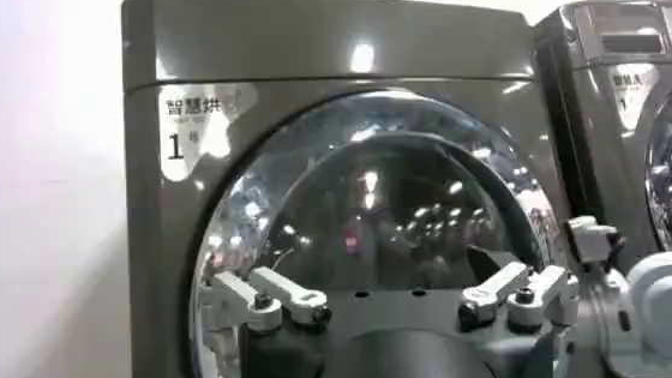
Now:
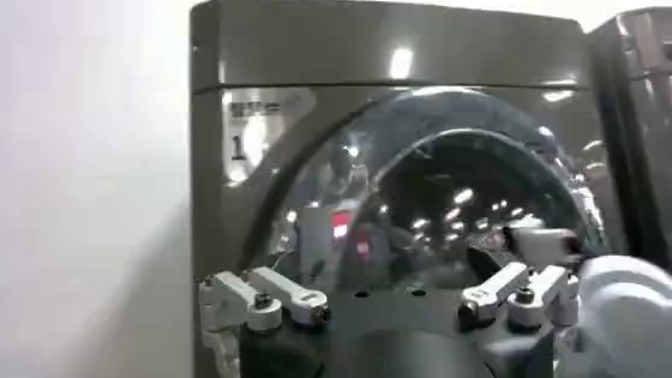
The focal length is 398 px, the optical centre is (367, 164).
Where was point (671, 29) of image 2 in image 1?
[609, 21]
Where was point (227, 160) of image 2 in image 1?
[165, 159]
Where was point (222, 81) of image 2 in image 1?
[159, 77]
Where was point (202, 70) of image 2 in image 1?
[136, 66]
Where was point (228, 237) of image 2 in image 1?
[168, 239]
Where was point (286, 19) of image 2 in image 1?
[225, 13]
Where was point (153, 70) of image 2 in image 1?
[98, 67]
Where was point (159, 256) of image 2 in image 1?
[110, 261]
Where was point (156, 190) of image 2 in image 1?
[106, 193]
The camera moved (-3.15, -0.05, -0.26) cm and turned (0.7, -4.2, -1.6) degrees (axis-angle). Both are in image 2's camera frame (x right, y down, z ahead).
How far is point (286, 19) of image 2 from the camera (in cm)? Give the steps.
In image 1: (225, 13)
Lens distortion: small
With the camera's turn undone = (225, 13) rotated by (-0.7, 4.2, 1.6) degrees = (262, 18)
Disparity in x = 262 − 286 = -24 px
Pixels from centre = 262 − 367 = -105 px
Depth = (focal length × move right − pixels from centre × move ahead) ÷ disparity = (398 × (-3.15) − (-105) × (-0.26)) ÷ (-24) = (-1253.7 − 27.3) ÷ (-24) = -1281 ÷ (-24) = 53.4 cm
